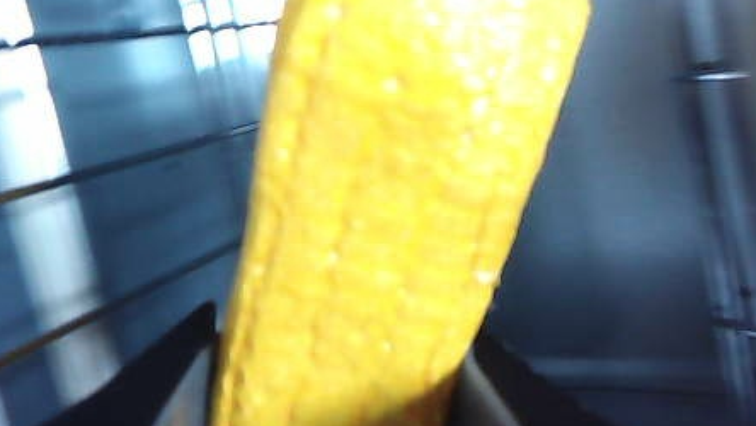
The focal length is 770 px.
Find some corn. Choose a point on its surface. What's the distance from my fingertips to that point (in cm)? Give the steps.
Where the fingertips would meet: at (334, 357), depth: about 12.3 cm
Corn: at (402, 193), depth: about 9.6 cm
Forward = object depth - fingertip depth = 9.6 - 12.3 = -2.7 cm
Right of the fingertips: about 0.8 cm
Down from the fingertips: about -2.7 cm
Total distance = sqrt(forward^2 + right^2 + down^2) = sqrt((-2.7)^2 + 0.8^2 + (-2.7)^2) = 3.9 cm
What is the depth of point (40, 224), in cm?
21.8
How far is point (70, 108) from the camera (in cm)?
23.0
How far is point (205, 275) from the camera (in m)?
0.271
